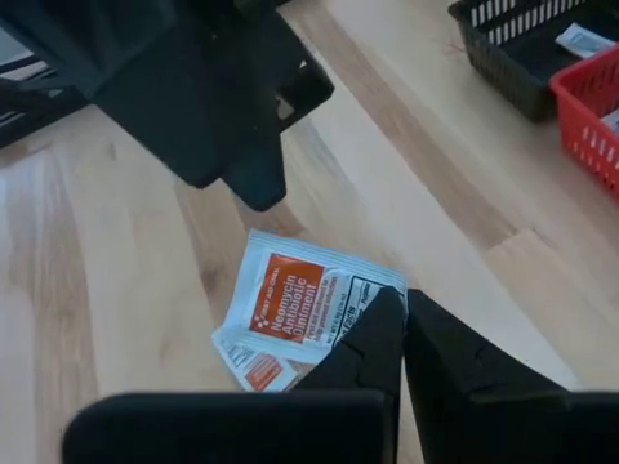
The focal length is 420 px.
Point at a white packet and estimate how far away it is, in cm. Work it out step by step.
Pixel: (307, 288)
Edges: (296, 361), (328, 250)
Size in pixels = sqrt((328 - 296)^2 + (361 - 250)^2) = 116 px
Real size: about 3.0 cm
Depth = focal length * real size / size in pixels = 420 * 3.0 / 116 = 10.9 cm
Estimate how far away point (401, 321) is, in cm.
8.5
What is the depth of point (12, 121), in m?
0.433
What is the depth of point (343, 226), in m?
0.302
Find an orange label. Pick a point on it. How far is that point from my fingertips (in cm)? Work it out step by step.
Where the fingertips would meet: at (402, 304), depth: about 10.9 cm
Orange label: at (285, 304), depth: about 11.0 cm
Forward = object depth - fingertip depth = 11.0 - 10.9 = 0.1 cm
Right of the fingertips: about -3.1 cm
Down from the fingertips: about 0.0 cm
Straight-line distance = sqrt(forward^2 + right^2 + down^2) = sqrt(0.1^2 + (-3.1)^2 + 0.0^2) = 3.1 cm
